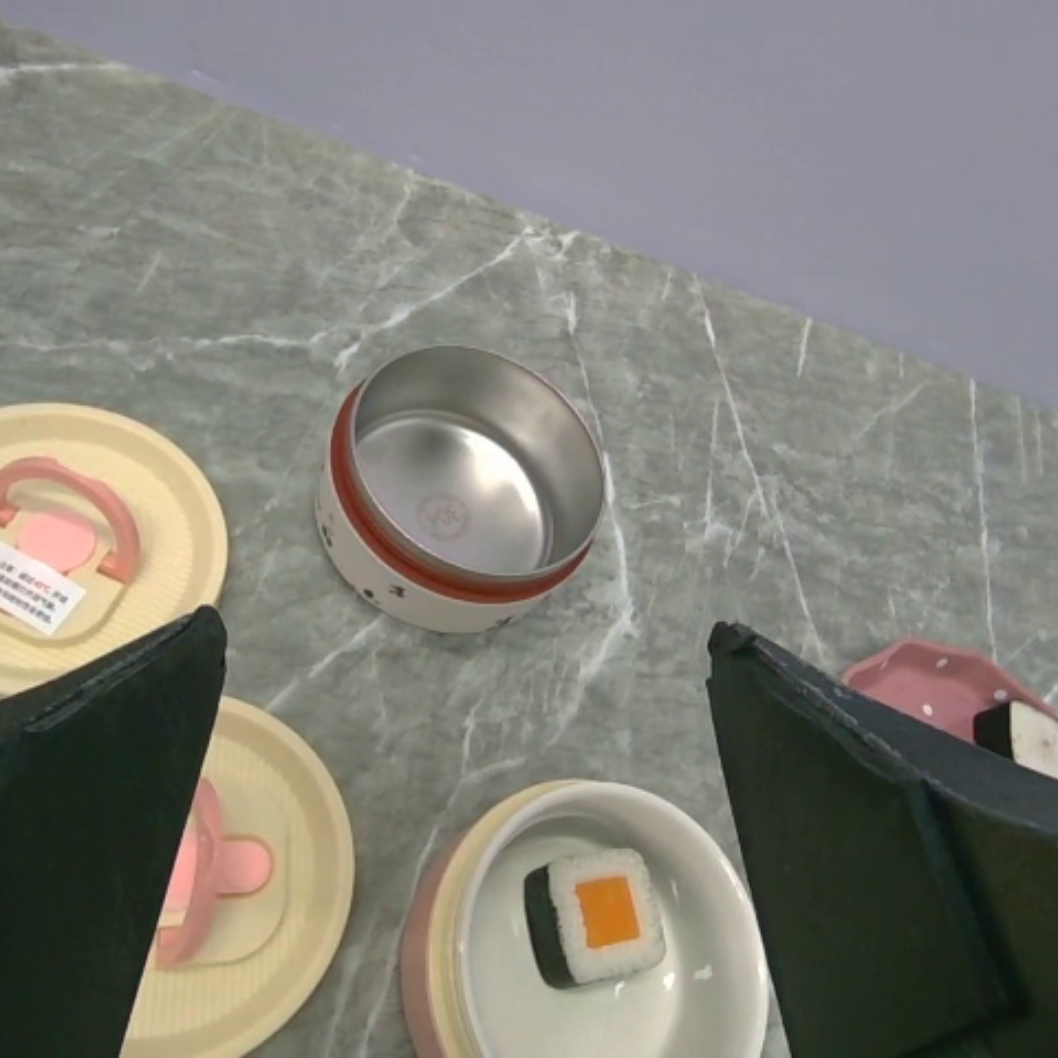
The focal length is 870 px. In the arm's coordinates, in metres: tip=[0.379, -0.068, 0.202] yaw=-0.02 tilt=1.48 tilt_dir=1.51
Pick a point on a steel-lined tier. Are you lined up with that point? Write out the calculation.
Steel-lined tier: at (468, 474)
Going straight down, the gripper lands at: (274, 853)
Offset right in the image ≈ 0.062 m
Offset up in the image ≈ 0.174 m
Image right, in the arm's axes = (cos(yaw), sin(yaw)) = (cos(-0.02), sin(-0.02)) = (1.000, -0.020)
Image up, in the arm's axes = (-sin(yaw), cos(yaw)) = (0.020, 1.000)
Move = offset right × image right + offset up × image up = 0.062 × (1.000, -0.020) + 0.174 × (0.020, 1.000) = (0.065, 0.173) m
Target = tip + move = (0.379, -0.068) + (0.065, 0.173) = (0.444, 0.105) m
Length of the move = √(0.065² + 0.173²) = 0.185 m
Lined up (within 0.02 m)? 0.185 ≥ 0.02, so no
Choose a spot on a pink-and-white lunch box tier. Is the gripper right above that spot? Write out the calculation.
Pink-and-white lunch box tier: at (699, 1003)
Going straight down, the gripper lands at: (274, 853)
Offset right in the image ≈ 0.154 m
Offset up in the image ≈ -0.037 m
Image right, in the arm's axes = (cos(yaw), sin(yaw)) = (cos(-0.02), sin(-0.02)) = (1.000, -0.020)
Image up, in the arm's axes = (-sin(yaw), cos(yaw)) = (0.020, 1.000)
Move = offset right × image right + offset up × image up = 0.154 × (1.000, -0.020) + (-0.037) × (0.020, 1.000) = (0.153, -0.040) m
Target = tip + move = (0.379, -0.068) + (0.153, -0.040) = (0.532, -0.108) m
Length of the move = √(0.153² + (-0.040)²) = 0.158 m
Lined up (within 0.02 m)? 0.158 ≥ 0.02, so no
